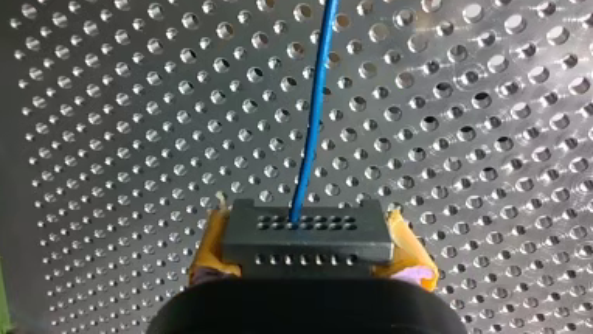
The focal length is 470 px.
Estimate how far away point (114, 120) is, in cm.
30.1
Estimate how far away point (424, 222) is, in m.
0.288
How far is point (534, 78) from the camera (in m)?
0.232
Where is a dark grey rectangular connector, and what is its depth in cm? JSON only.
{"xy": [332, 244], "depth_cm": 11.3}
